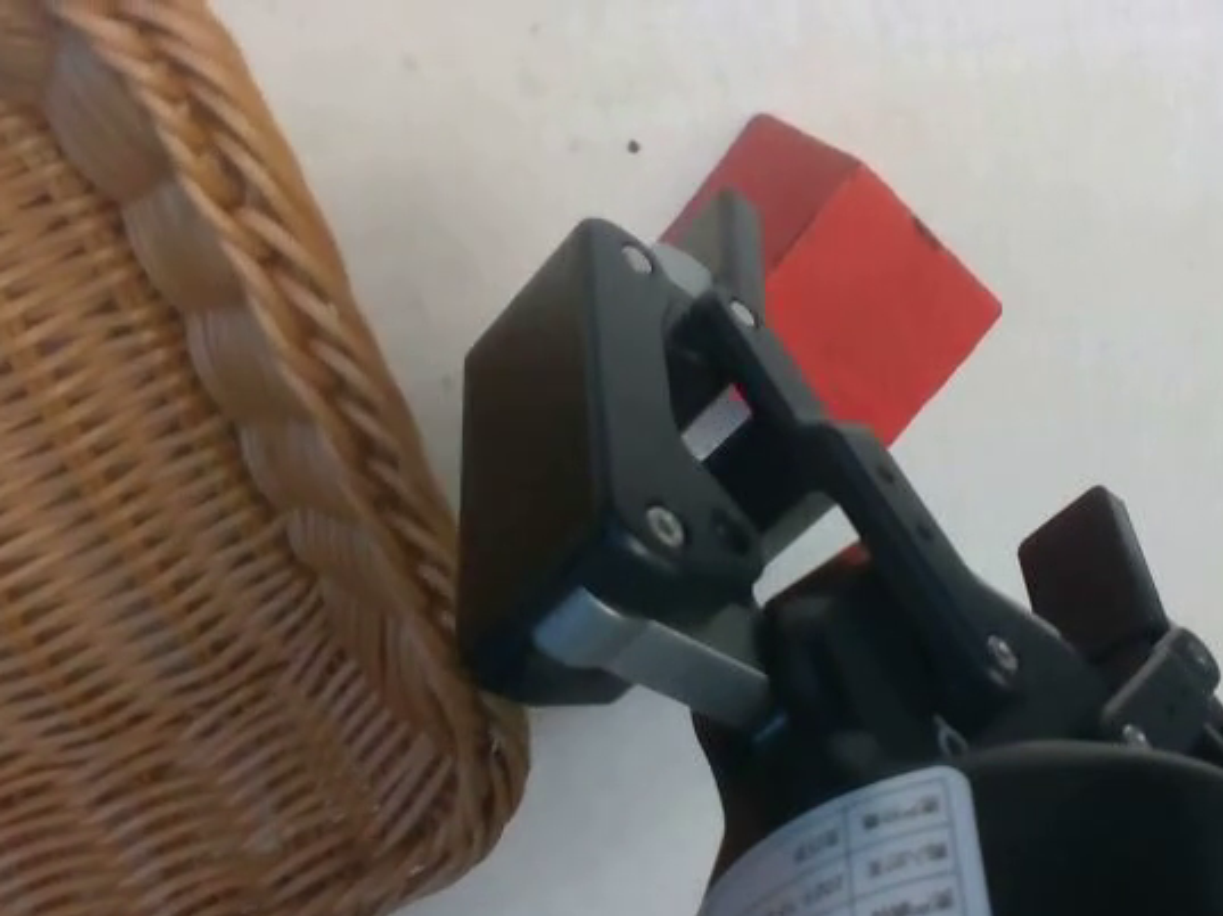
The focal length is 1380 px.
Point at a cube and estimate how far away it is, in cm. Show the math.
Position in the image: (855, 283)
Opposite edges: (719, 159), (943, 383)
Apparent size = √((943 - 719)² + (383 - 159)²) = 317 px
Physical size ≈ 6.7 cm
Distance = focal length × physical size / apparent size = 1380 × 6.7 / 317 = 29.2 cm
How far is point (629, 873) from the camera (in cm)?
38.2
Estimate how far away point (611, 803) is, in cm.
36.9
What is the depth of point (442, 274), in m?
0.288
